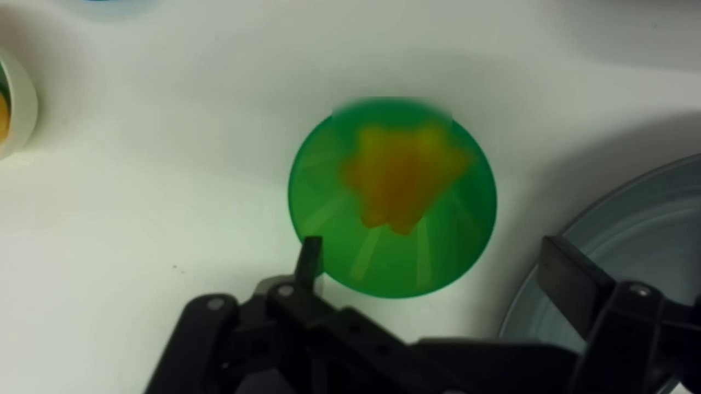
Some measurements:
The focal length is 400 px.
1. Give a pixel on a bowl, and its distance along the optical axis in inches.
column 26, row 109, 8.4 inches
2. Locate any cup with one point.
column 351, row 262
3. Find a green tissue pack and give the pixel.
No green tissue pack in this image
